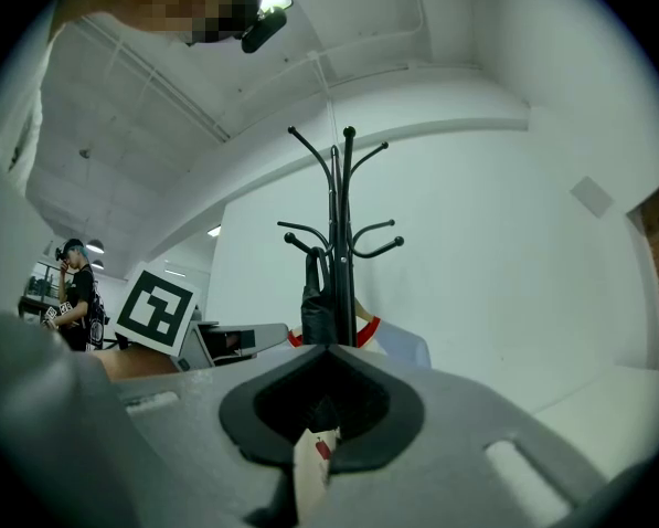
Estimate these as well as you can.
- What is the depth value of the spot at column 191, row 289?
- Roughly 13.2 cm.
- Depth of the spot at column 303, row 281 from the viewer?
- Roughly 78.3 cm.
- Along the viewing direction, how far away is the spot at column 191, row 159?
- Roughly 227.7 cm.
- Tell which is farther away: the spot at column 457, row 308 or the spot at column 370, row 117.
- The spot at column 370, row 117.
